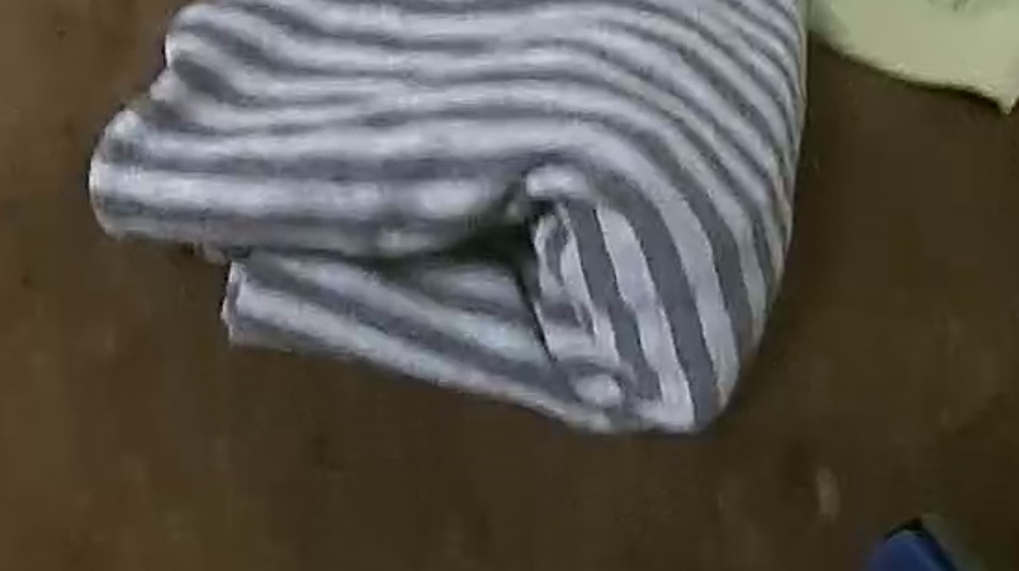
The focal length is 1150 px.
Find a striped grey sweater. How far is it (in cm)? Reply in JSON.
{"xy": [476, 110], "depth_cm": 32.9}
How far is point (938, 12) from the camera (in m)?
0.503
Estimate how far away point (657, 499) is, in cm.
35.5
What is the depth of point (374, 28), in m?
0.386
